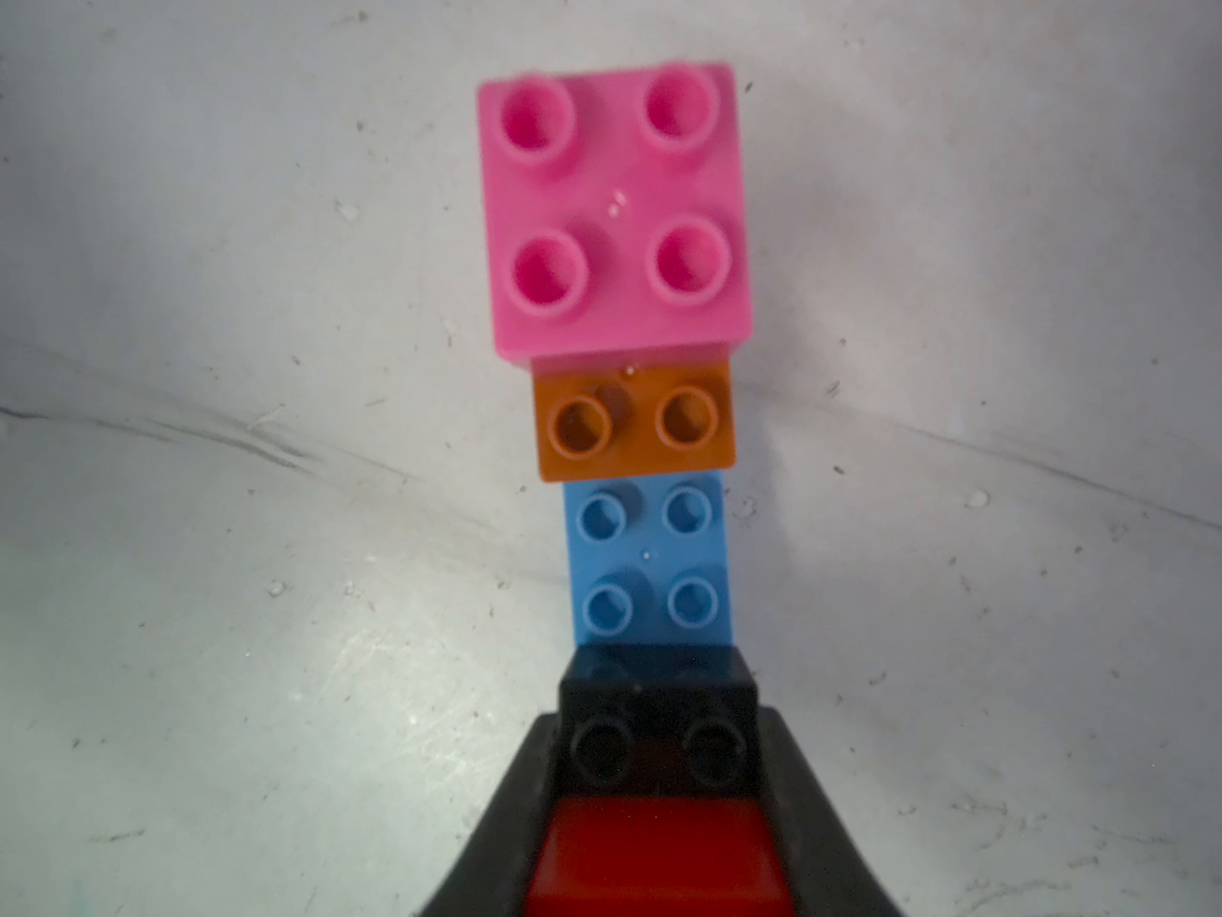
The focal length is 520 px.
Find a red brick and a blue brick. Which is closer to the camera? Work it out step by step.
Red brick: pixel (657, 857), depth ≈ 6.6 cm
Blue brick: pixel (648, 564), depth ≈ 9.7 cm
Comparison: 6.6 < 9.7
Closer to the camera: red brick
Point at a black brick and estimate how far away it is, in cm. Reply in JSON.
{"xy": [657, 698], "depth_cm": 8.0}
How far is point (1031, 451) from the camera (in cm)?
11.8
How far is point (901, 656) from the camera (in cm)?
11.9
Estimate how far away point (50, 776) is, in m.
0.119
